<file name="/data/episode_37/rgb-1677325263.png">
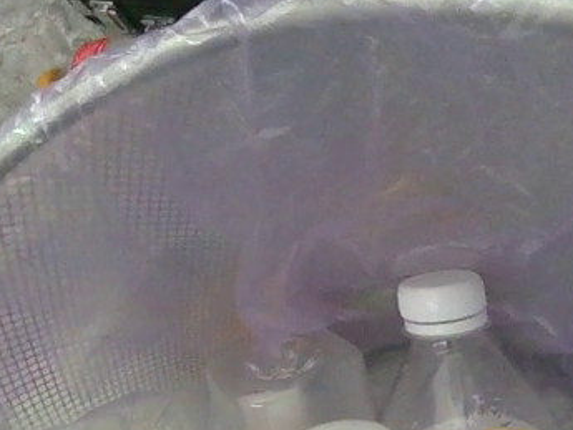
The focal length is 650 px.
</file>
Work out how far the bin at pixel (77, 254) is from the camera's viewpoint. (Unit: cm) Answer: 18.8 cm.
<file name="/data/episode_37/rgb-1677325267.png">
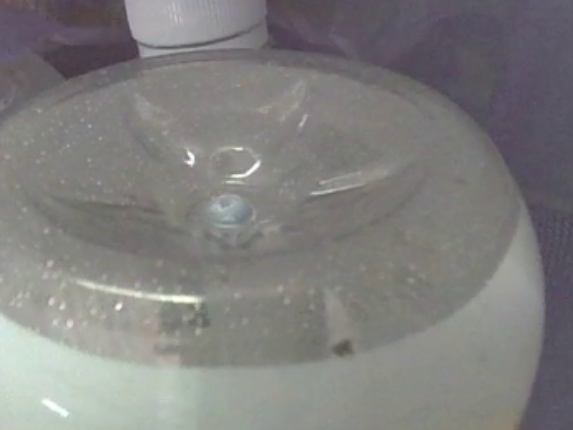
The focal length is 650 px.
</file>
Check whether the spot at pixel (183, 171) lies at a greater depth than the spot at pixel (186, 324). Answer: Yes.
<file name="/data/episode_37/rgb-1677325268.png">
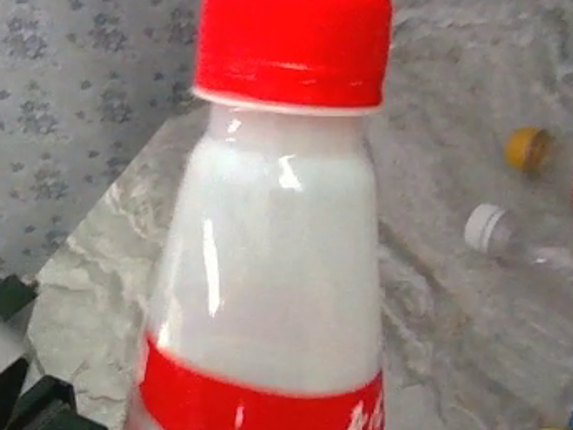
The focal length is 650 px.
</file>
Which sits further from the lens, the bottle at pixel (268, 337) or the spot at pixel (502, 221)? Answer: The spot at pixel (502, 221).
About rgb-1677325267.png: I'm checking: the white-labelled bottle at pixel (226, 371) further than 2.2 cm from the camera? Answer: Yes.
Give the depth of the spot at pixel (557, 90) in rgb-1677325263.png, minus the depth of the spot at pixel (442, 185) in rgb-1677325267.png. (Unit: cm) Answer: 5.2 cm.
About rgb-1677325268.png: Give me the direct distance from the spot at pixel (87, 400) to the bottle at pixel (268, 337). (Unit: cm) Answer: 55.4 cm.
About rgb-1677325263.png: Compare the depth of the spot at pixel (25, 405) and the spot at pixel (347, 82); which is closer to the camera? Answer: The spot at pixel (347, 82).
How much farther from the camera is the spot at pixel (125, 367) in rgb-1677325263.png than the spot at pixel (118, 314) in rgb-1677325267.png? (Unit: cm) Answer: 17.7 cm.
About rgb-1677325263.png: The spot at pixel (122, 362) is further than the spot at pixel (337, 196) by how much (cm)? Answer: 5.0 cm.
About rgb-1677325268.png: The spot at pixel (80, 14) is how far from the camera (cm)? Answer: 63.2 cm.
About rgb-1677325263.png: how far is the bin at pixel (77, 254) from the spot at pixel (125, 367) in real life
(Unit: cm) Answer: 6.1 cm.
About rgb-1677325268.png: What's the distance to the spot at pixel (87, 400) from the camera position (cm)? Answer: 60.2 cm.
